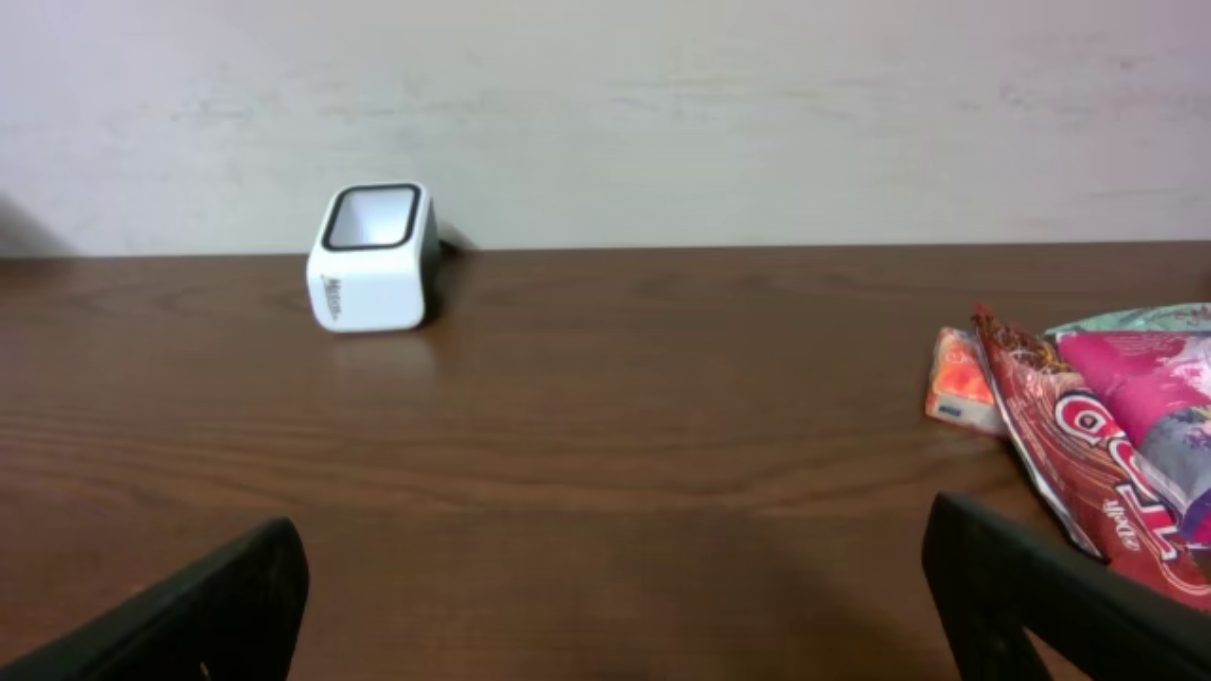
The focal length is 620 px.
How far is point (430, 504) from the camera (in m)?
0.335
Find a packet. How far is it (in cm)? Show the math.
Location: (1094, 479)
Edges: (1044, 500), (1123, 435)
Span in the image = √((1123 - 1044)² + (500 - 435)²) = 102 px
Real span ≈ 4.8 cm
Depth = focal length · real span / span in the image = 620 · 4.8 / 102 = 29.2 cm
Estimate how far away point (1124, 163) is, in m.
0.546
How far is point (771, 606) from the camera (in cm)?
27.3
